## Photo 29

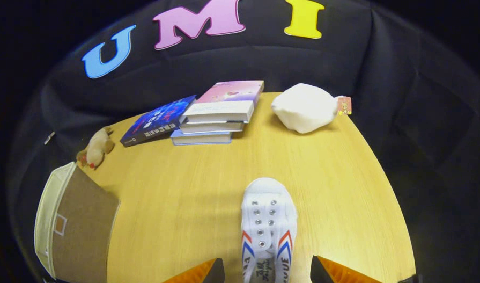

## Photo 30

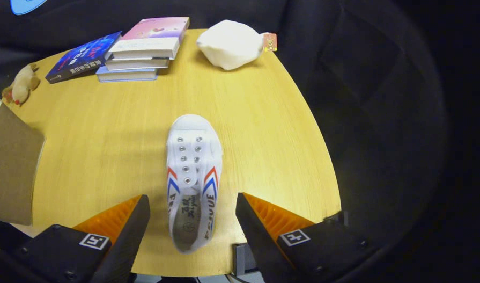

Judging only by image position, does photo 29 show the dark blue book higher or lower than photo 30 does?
Lower.
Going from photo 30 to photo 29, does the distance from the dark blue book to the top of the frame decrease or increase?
Increase.
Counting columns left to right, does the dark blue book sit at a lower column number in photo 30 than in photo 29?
Yes.
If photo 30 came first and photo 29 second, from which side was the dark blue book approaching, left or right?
Left.
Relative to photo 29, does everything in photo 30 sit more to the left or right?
Left.
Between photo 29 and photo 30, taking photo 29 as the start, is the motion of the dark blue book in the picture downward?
No.
